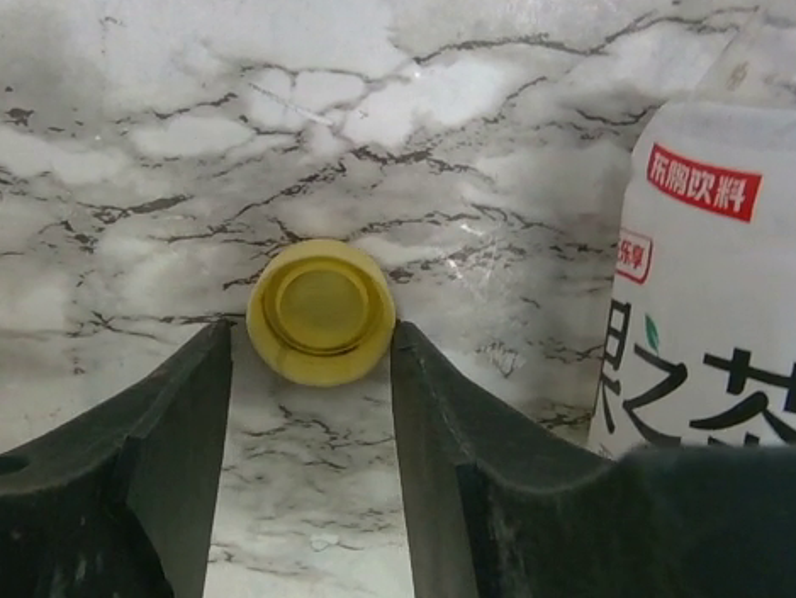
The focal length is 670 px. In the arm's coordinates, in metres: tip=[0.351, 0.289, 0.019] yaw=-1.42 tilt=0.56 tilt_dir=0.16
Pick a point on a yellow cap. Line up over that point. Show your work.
Yellow cap: at (319, 315)
Going straight down, the gripper lands at: (311, 338)
Error right in the picture: about 0.002 m
Error up in the picture: about 0.006 m
Picture right, in the arm's axes = (cos(yaw), sin(yaw)) = (cos(-1.42), sin(-1.42)) = (0.150, -0.989)
Picture up, in the arm's axes = (-sin(yaw), cos(yaw)) = (0.989, 0.150)
Move = error right * picture right + error up * picture up = 0.002 * (0.150, -0.989) + 0.006 * (0.989, 0.150) = (0.006, -0.001) m
New position = tip + move = (0.351, 0.289) + (0.006, -0.001) = (0.357, 0.288) m
Length of the move = sqrt(0.006^2 + (-0.001)^2) = 0.006 m
Lined up before moving (within 0.02 m)? 0.006 < 0.02, so yes
